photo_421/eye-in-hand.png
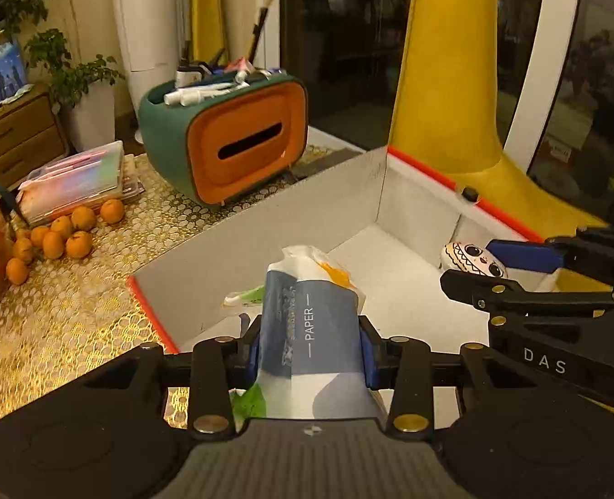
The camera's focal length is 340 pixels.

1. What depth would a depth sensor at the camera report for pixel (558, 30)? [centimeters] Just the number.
54.2
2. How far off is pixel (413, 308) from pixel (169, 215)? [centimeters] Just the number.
32.2
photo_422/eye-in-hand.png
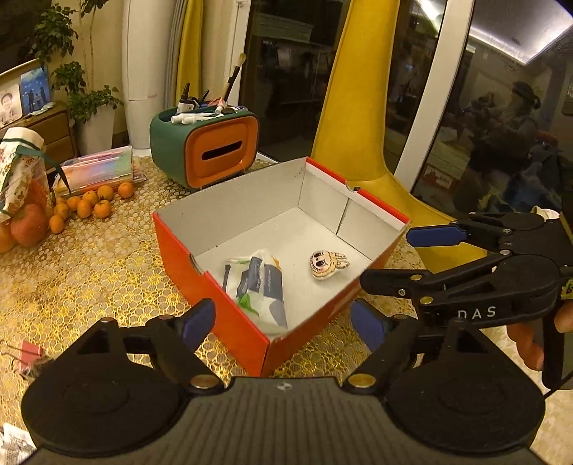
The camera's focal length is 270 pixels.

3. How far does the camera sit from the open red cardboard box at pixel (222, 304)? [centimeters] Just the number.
23.3
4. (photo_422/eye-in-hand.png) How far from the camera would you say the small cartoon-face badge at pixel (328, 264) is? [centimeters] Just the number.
38.1
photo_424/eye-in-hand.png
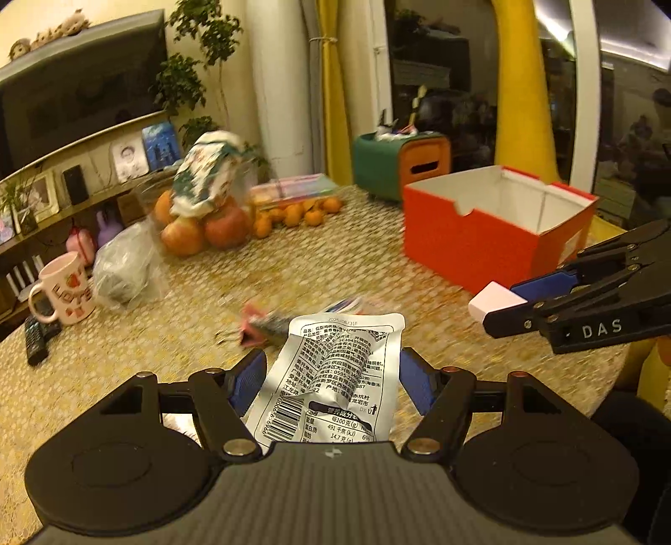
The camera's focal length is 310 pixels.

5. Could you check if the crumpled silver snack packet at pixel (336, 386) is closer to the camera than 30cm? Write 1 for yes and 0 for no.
1
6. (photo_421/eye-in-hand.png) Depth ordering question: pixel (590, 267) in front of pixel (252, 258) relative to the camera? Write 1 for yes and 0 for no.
1
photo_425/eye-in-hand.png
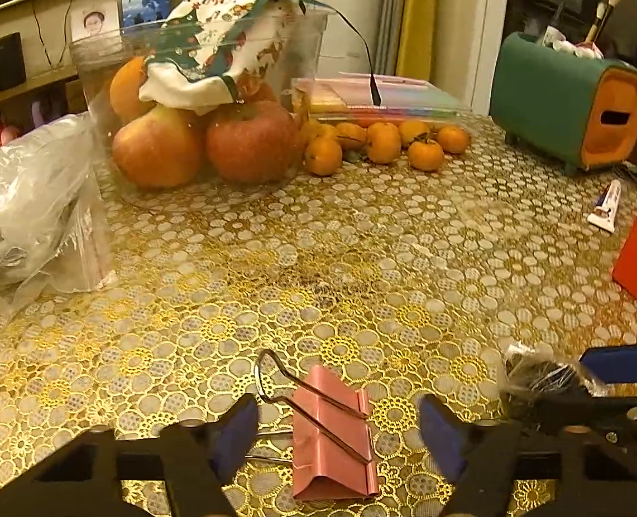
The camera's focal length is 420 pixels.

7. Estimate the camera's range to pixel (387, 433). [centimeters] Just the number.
17.0
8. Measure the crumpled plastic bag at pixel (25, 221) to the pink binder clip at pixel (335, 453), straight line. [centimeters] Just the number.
23.0
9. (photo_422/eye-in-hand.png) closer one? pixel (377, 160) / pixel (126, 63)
pixel (377, 160)
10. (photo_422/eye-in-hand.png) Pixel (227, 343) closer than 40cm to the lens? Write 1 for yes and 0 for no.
1
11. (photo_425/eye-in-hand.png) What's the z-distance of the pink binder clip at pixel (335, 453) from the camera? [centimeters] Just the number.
13.7
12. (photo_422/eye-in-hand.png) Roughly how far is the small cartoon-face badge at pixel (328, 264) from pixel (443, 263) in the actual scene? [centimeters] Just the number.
45.3
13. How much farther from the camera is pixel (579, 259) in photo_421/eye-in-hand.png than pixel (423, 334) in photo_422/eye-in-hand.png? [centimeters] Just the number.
6.5
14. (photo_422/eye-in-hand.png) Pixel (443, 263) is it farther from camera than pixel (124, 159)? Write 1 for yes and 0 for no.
1
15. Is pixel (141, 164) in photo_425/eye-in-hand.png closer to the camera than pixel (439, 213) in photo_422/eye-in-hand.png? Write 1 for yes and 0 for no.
1
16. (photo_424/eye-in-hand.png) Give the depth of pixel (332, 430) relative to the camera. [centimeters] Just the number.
12.1
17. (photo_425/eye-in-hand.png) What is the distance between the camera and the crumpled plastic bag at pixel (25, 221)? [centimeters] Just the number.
21.8
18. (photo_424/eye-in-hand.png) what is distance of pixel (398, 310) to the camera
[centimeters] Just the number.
36.4
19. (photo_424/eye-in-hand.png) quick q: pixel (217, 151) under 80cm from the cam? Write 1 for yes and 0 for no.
1
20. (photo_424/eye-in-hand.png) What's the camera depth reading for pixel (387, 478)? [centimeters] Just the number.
5.1
